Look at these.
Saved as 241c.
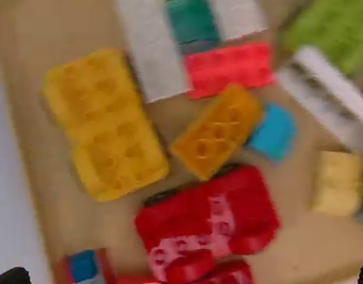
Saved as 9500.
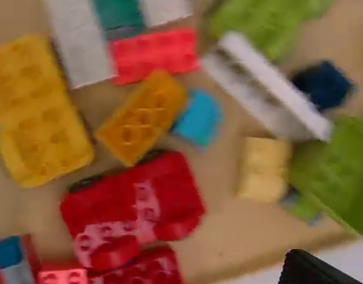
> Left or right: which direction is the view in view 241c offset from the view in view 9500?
left
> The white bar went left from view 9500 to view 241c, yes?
no
